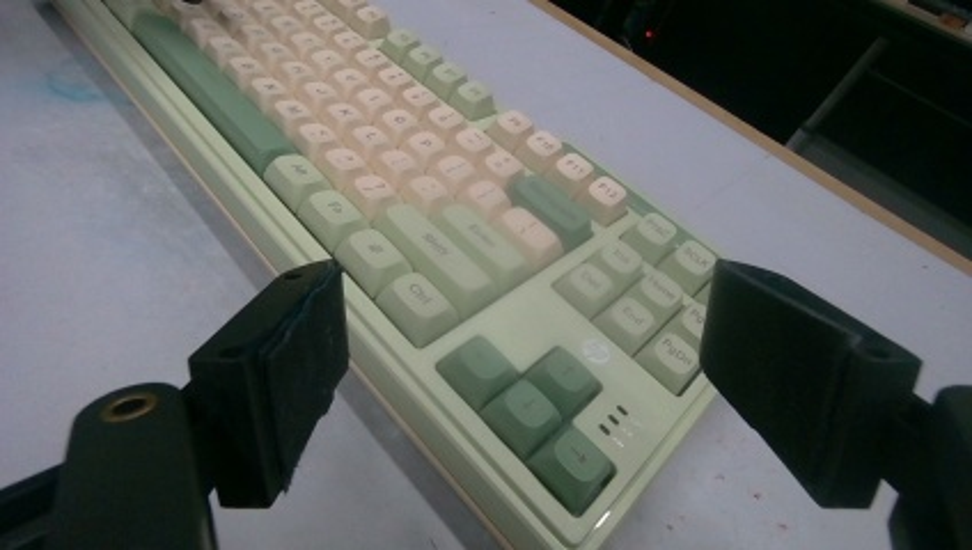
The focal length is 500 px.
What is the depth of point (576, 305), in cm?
17.9
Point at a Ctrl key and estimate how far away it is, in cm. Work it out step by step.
Position in the image: (413, 303)
Endpoints: (394, 283), (440, 334)
Span in pixels = sqrt((440 - 394)**2 + (334 - 283)**2) = 69 px
True span ~ 2.2 cm
Depth = focal length * true span / span in pixels = 500 * 2.2 / 69 = 15.9 cm
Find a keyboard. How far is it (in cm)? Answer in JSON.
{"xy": [528, 278], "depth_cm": 18.4}
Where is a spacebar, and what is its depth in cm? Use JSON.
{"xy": [223, 106], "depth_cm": 19.9}
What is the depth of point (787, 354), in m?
0.08
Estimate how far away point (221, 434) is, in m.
0.07
